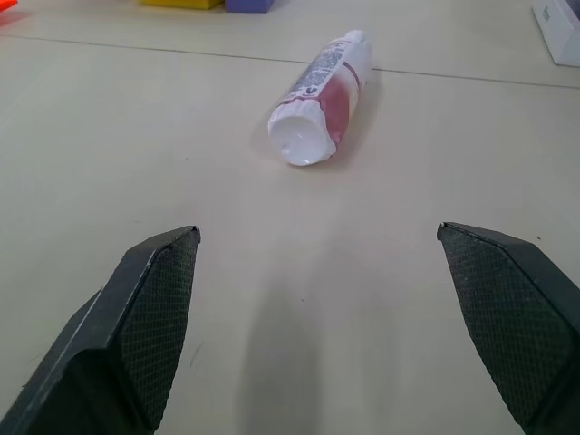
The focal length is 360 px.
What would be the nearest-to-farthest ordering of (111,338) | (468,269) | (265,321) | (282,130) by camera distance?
(111,338) → (468,269) → (265,321) → (282,130)

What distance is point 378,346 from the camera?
125 mm

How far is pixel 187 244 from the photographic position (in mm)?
90

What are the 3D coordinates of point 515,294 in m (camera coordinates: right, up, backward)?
(0.045, -0.015, -0.069)

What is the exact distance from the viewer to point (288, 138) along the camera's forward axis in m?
0.191

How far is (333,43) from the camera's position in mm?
237

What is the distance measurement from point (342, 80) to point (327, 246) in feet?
0.347

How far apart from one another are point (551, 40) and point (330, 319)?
1.096 feet

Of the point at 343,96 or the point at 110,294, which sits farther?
the point at 343,96

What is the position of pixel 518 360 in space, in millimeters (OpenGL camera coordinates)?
(44, -27, -67)

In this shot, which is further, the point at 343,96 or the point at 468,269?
the point at 343,96

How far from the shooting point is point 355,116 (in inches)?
9.77

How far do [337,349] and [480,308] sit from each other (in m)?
0.057

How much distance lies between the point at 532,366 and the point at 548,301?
0.042 ft

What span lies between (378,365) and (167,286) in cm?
8.1

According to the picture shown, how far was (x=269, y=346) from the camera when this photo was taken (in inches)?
4.89

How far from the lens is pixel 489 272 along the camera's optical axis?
77mm

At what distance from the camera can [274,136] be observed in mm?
191

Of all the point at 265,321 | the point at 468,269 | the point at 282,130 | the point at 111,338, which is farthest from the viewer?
the point at 282,130

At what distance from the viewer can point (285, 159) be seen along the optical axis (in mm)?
201

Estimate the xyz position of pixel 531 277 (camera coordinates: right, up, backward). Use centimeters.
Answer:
(4.6, -1.1, -6.6)

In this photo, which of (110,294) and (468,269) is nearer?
(110,294)

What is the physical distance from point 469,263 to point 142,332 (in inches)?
2.92
